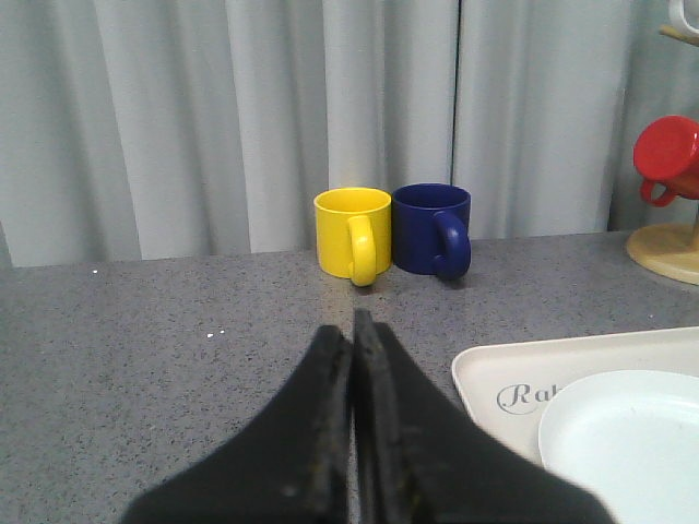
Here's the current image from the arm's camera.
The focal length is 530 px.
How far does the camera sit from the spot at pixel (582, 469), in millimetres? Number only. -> 346
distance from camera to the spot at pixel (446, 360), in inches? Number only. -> 18.0
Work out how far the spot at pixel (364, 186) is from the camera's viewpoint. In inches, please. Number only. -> 25.7
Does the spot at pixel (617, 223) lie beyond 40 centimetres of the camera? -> Yes.
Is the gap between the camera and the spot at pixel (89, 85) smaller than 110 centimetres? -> Yes.
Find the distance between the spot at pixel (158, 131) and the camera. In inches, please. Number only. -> 24.5
